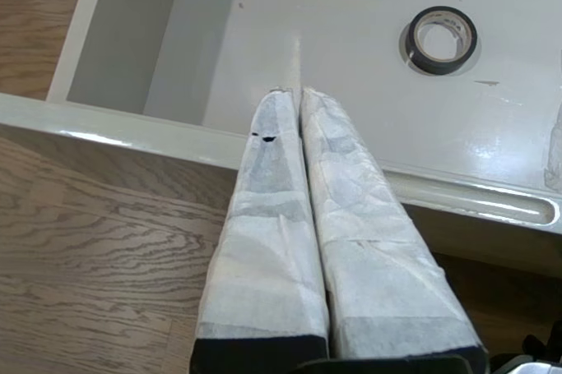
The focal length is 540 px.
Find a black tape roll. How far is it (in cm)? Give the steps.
Pixel: (450, 18)
Endpoints: (414, 64), (465, 14)
Apparent size = sqrt((465 - 414)^2 + (64 - 14)^2) = 71 px
Physical size ≈ 7.0 cm
Depth = focal length * physical size / apparent size = 540 * 7.0 / 71 = 53.2 cm
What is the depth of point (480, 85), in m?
0.507
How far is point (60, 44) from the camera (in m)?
1.008
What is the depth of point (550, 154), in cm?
48.2
